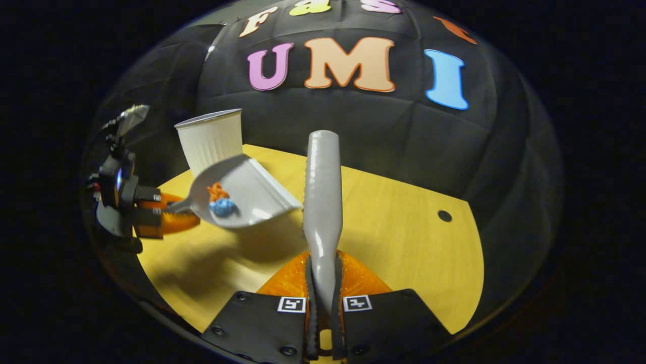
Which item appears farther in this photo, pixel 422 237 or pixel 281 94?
pixel 281 94

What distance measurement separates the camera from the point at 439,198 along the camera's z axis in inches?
16.93

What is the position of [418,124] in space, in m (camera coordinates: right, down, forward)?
(0.347, -0.291, 0.458)

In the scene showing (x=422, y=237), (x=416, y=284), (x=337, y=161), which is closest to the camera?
(x=337, y=161)

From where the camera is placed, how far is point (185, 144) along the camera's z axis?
27.6 centimetres

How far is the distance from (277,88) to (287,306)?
781 millimetres

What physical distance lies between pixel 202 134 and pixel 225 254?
0.976 feet

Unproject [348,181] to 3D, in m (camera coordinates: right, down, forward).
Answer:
(0.087, -0.056, 0.484)

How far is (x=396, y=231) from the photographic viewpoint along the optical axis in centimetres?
32.1

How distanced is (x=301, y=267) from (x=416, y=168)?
24.09 inches

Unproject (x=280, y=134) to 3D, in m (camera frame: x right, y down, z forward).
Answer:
(-0.177, -0.326, 0.691)

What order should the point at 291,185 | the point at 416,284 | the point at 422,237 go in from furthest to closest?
the point at 291,185, the point at 422,237, the point at 416,284

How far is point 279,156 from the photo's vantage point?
62.2 cm

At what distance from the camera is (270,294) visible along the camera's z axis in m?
0.076

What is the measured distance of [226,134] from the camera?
1.092 ft

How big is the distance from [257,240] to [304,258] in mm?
205

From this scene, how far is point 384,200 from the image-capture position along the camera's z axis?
0.408 m

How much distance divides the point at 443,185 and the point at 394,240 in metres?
0.447

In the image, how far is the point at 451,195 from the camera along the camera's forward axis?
1.779ft

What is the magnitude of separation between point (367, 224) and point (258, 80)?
802 mm

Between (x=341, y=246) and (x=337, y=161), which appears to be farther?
(x=341, y=246)

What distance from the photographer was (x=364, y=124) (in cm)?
53.7

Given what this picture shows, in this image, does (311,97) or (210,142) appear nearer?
(210,142)
